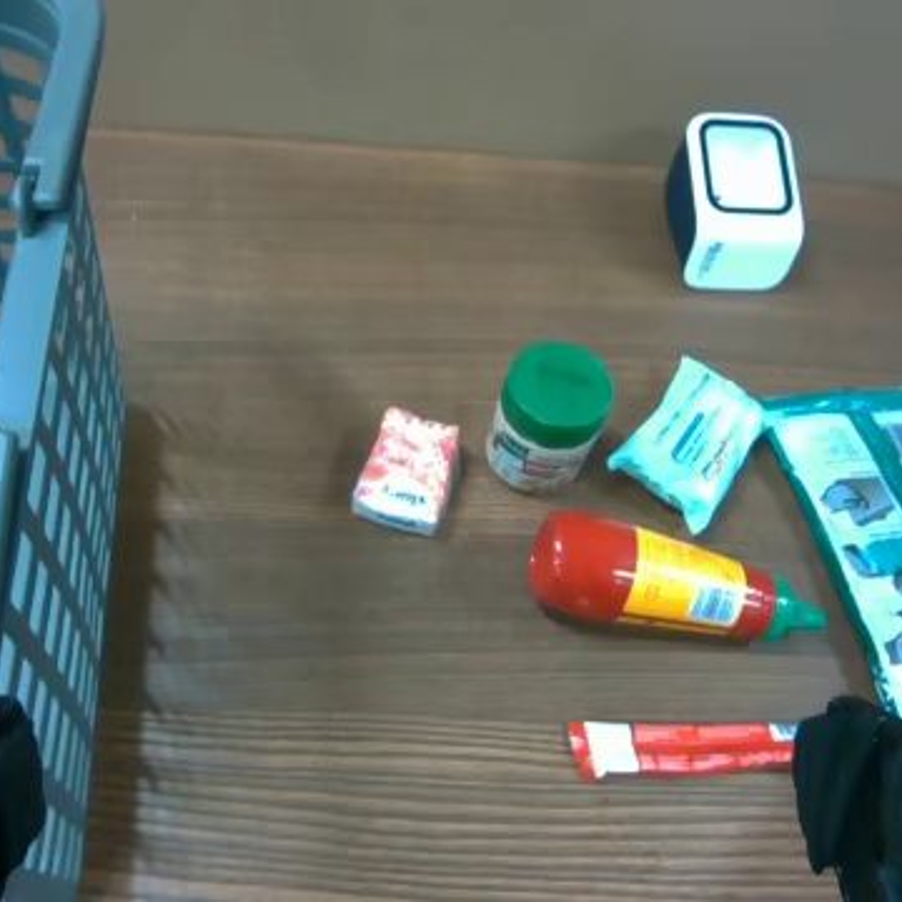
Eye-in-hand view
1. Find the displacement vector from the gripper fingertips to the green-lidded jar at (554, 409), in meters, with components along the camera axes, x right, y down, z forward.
(0.075, -0.059, 0.388)
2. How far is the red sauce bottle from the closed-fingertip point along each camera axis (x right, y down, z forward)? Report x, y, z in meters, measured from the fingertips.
(0.105, 0.035, 0.361)
